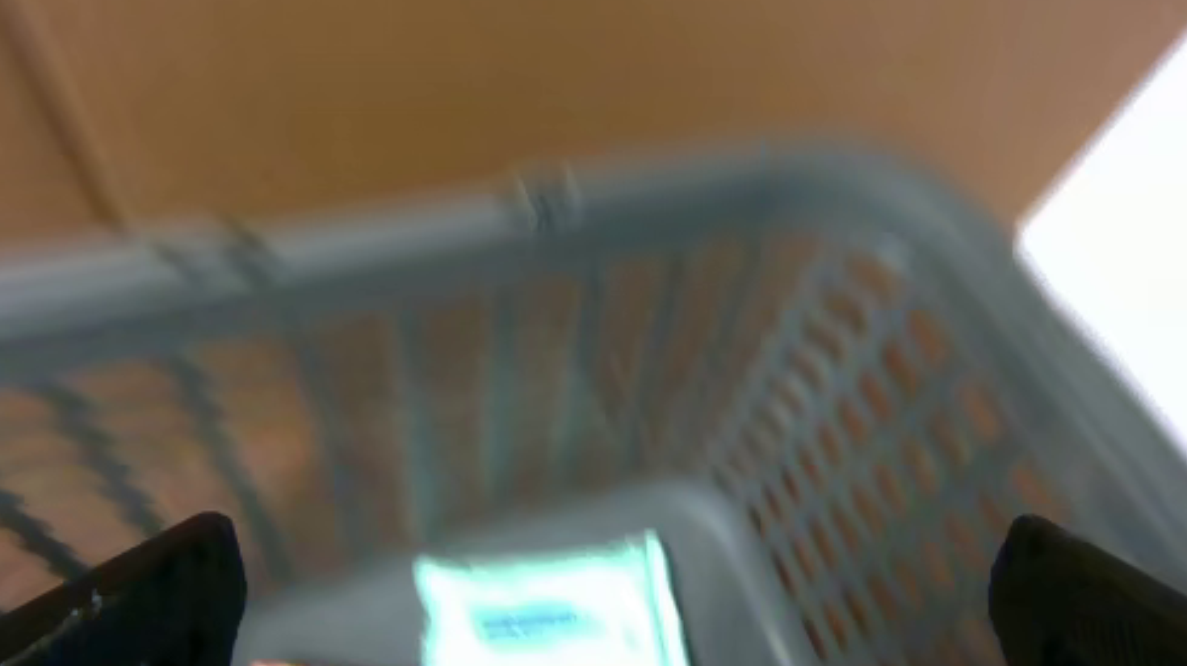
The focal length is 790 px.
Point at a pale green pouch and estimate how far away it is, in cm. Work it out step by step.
Position in the image: (553, 623)
Edges: (425, 640), (678, 621)
Span in pixels = √((678 - 425)² + (640 - 621)²) = 254 px
Actual span ≈ 12.6 cm
Depth = focal length × actual span / span in pixels = 790 × 12.6 / 254 = 39.2 cm
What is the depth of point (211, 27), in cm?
21.9
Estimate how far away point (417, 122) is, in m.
0.28
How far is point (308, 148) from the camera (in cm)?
26.7
